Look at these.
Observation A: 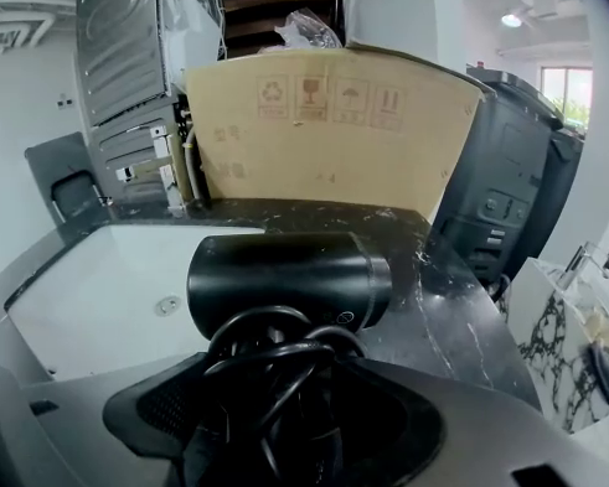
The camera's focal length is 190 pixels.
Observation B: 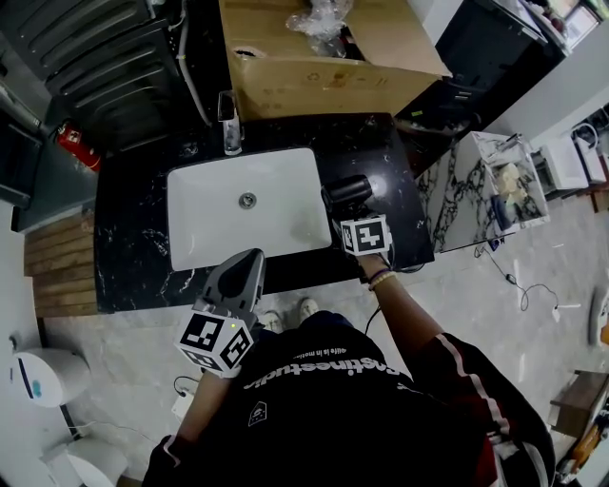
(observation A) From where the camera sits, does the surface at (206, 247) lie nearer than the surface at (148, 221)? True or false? true
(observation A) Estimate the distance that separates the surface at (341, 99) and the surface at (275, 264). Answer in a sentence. That's roughly 29.6 centimeters.
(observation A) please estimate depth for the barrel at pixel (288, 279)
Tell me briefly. 8.8 centimeters.
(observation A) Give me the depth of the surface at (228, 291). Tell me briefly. 8.2 centimeters or so.
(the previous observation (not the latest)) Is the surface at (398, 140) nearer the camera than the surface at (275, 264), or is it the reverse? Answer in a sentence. The surface at (275, 264) is nearer.
